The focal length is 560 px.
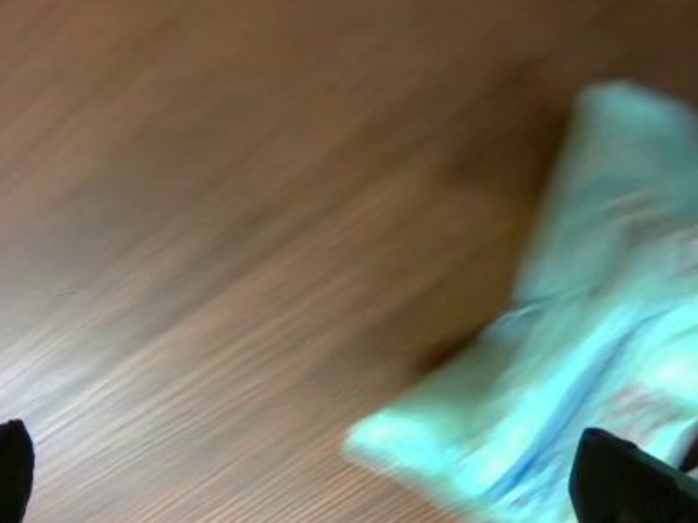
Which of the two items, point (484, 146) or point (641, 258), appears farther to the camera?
point (484, 146)

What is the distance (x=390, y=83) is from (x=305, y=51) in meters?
0.028

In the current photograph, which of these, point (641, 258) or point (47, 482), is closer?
point (641, 258)

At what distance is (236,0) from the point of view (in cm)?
16.7

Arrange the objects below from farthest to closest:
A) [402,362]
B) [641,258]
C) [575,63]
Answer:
[402,362]
[575,63]
[641,258]

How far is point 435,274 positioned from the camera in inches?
7.18

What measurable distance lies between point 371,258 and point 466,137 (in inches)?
1.87

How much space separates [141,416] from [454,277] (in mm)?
120

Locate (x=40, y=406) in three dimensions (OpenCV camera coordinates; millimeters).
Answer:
(-113, 53, 197)

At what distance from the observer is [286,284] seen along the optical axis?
7.27 inches

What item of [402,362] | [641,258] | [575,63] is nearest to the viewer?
[641,258]

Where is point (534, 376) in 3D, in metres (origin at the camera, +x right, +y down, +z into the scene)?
(0.048, 0.030, 0.152)

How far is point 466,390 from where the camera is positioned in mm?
169

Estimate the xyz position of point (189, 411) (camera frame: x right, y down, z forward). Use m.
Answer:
(-0.056, 0.053, 0.195)

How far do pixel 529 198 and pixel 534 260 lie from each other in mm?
19

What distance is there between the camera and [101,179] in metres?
0.179

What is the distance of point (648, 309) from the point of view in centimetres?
14.9

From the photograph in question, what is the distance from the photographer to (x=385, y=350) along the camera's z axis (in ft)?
0.618

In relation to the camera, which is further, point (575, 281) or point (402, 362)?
point (402, 362)

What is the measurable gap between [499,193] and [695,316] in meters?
0.061

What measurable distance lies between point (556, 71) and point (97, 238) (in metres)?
0.154

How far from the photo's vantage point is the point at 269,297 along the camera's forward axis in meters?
0.186

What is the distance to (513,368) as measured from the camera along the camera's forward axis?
0.160m
